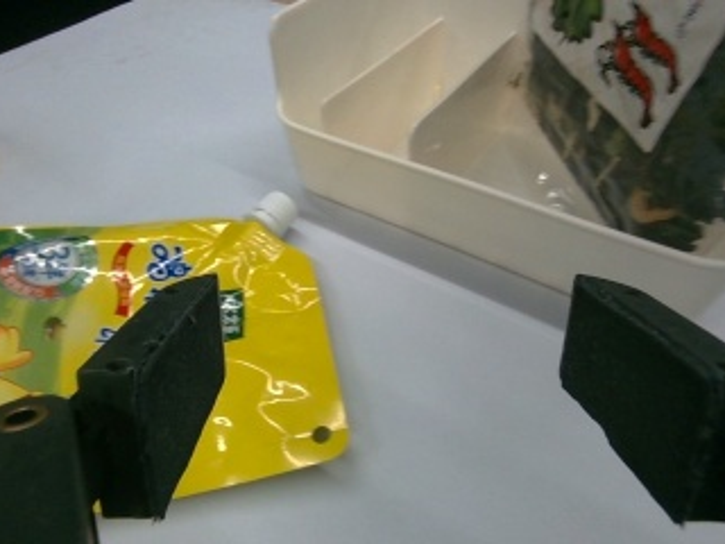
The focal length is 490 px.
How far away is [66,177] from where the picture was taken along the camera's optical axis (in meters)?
0.310

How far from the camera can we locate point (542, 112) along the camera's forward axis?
0.255 meters

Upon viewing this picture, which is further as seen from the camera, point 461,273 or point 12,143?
point 12,143

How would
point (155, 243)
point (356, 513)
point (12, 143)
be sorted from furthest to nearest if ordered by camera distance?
point (12, 143) > point (155, 243) > point (356, 513)

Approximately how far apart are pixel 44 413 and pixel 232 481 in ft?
0.390

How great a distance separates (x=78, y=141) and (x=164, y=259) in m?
0.168

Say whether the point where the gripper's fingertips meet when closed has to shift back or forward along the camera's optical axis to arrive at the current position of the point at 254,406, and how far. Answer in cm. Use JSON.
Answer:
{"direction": "forward", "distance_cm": 7.3}

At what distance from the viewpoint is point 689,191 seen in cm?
16.9

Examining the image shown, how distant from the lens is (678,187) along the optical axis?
17.3 centimetres

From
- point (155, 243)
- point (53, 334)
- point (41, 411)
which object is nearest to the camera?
point (41, 411)

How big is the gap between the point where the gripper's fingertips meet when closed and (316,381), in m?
0.090

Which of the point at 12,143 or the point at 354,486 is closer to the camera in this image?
the point at 354,486

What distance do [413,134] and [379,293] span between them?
0.075m

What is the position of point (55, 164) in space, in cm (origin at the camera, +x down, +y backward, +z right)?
(-7.2, -32.1, -20.5)

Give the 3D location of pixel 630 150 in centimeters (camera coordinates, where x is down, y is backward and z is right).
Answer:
(-4.6, -18.8, 10.2)

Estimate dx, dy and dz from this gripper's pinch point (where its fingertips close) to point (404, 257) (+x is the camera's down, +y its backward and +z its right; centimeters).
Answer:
(-1.4, -13.9, 1.5)

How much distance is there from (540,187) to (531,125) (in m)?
0.052

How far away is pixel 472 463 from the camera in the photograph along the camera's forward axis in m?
0.179

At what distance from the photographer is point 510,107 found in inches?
12.29

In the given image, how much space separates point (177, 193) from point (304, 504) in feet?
0.657

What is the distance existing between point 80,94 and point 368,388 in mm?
355

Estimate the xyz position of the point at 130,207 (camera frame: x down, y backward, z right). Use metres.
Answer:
(-0.038, -0.287, -0.137)

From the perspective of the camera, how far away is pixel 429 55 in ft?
0.997

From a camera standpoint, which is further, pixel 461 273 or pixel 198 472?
pixel 461 273

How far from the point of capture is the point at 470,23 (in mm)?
300

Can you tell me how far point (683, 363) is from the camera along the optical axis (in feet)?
0.228

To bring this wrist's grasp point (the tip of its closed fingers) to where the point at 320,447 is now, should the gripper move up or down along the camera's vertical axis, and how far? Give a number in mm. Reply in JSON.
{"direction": "down", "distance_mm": 55}
